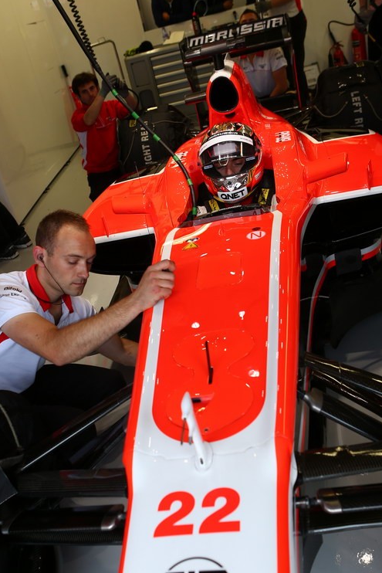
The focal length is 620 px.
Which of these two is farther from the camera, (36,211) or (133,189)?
(36,211)

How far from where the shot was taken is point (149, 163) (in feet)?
15.5

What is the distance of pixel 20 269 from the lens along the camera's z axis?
5116 millimetres

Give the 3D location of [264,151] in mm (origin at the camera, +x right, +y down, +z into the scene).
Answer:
(383, -703, 3287)

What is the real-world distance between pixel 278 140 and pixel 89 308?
1.34 meters

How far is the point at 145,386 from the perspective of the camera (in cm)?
198

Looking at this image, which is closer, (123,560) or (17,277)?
(123,560)

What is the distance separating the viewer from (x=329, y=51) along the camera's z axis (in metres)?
8.41

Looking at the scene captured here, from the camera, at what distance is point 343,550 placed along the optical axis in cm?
209

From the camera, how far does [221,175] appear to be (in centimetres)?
296

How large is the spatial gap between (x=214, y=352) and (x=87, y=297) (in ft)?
8.45

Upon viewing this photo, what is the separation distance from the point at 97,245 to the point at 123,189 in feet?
1.16

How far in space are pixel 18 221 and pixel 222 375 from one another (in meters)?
4.90

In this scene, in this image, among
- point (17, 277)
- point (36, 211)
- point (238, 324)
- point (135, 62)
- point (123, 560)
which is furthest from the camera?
point (135, 62)

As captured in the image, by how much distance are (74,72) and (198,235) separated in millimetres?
8068

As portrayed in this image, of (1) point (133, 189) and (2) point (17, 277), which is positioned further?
(1) point (133, 189)

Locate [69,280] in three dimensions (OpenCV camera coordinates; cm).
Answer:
(-48, -2, 243)

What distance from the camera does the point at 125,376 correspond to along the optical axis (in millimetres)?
3292

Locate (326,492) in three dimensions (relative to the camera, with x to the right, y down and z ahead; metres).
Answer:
(0.37, 0.56, 1.68)

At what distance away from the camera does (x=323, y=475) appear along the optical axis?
167 cm

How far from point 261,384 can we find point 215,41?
3.38 m

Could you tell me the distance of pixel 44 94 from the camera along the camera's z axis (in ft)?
27.1

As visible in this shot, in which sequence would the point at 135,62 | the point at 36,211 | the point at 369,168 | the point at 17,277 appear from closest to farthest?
1. the point at 17,277
2. the point at 369,168
3. the point at 36,211
4. the point at 135,62
